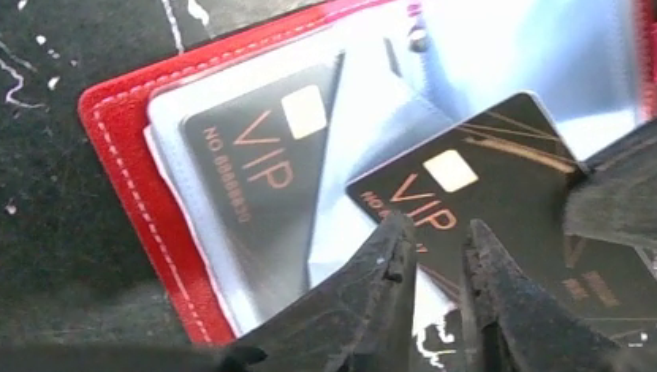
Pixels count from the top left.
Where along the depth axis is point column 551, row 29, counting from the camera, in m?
Point column 551, row 29 sits about 0.183 m away.
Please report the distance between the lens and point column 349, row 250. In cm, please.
It's roughly 19.3 cm from the lens.
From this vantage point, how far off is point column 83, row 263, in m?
Looks like 0.171 m.
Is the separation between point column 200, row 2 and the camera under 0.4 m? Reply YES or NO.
YES.
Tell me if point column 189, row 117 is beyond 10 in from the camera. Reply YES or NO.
NO.
